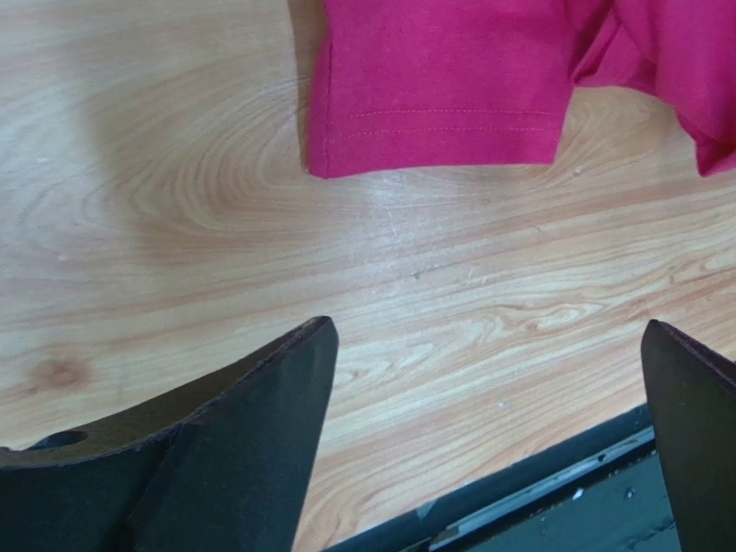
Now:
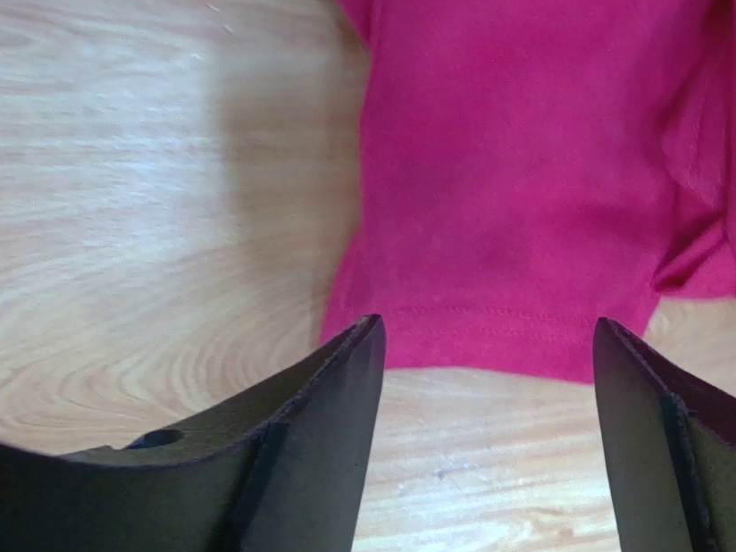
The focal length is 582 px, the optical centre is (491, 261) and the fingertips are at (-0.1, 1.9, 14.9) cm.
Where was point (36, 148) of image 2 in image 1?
out of view
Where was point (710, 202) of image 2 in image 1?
out of view
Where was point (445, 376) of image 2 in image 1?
[412, 174]
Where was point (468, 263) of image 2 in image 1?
[414, 68]
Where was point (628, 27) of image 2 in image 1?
out of view
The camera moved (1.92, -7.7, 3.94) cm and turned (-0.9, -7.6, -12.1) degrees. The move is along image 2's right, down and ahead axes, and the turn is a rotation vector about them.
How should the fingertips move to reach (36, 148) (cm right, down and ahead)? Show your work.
Match in image 1: out of view, so can't triangulate
Depth by eye ≈ 13.2 cm
Right of the camera ≈ -10.5 cm
Down from the camera ≈ -2.6 cm
From the fingertips = (right, down, depth) − fingertips = (-10.5, -2.6, 13.2) − (-0.1, 1.9, 14.9) = (-10.4, -4.5, -1.7) cm
Between the fingers? no
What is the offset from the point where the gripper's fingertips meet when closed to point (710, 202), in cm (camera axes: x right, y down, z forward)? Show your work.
Match in image 1: out of view, so can't triangulate
Depth by eye ≈ 18.0 cm
Right of the camera = (x − centre x) × depth ÷ focal length = (710 − 491) × 18.0 ÷ 582 = 6.8 cm
Down from the camera = (y − centre y) × depth ÷ focal length = (202 − 261) × 18.0 ÷ 582 = -1.8 cm
From the fingertips = (right, down, depth) − fingertips = (6.8, -1.8, 18.0) − (-0.1, 1.9, 14.9) = (6.9, -3.7, 3.1) cm
Between the fingers? no
